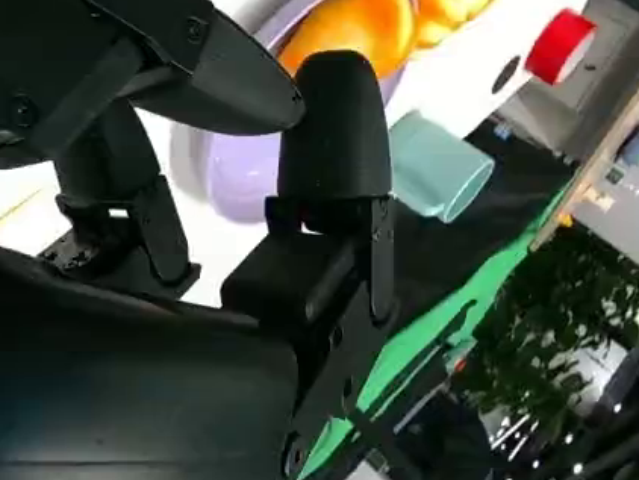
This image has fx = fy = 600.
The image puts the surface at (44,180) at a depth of 0.27 meters.
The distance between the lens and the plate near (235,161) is 0.38 meters.
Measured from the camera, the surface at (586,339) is 4.03 meters away.
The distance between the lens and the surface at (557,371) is 4.07 meters.
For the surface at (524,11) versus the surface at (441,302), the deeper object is the surface at (441,302).
